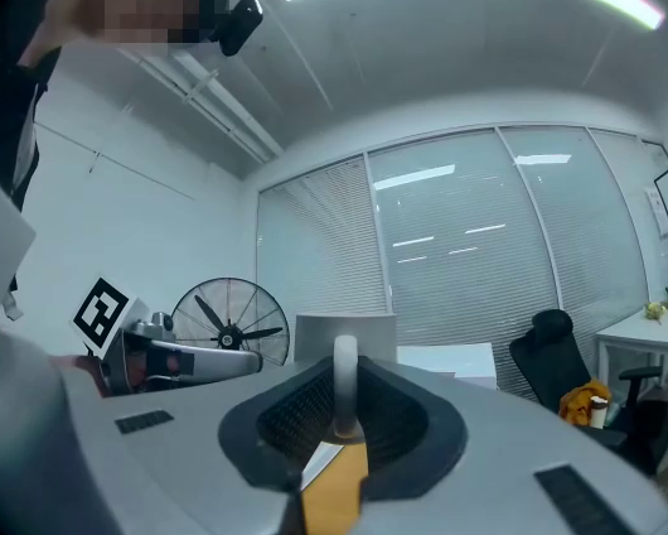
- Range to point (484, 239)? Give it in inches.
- Somewhere near 37.3in.
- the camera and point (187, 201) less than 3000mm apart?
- Yes
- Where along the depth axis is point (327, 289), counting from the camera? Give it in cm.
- Its depth is about 130.3cm.
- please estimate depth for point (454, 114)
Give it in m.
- About 1.119m from the camera.
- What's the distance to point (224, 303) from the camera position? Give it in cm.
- Depth: 111.0cm.
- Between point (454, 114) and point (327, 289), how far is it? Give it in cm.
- Best guess: 174.4cm.
